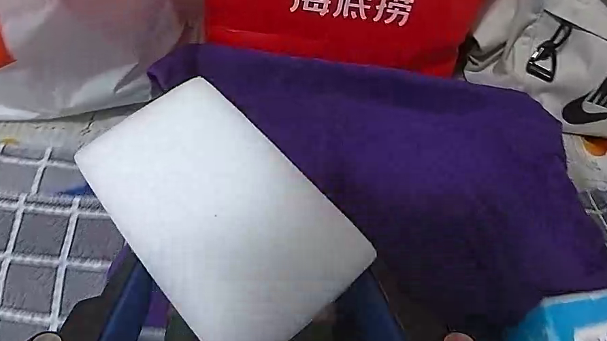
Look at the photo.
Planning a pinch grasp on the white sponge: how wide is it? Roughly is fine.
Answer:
about 2 in
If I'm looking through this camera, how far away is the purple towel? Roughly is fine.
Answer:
about 12 in
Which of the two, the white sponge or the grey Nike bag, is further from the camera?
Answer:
the grey Nike bag
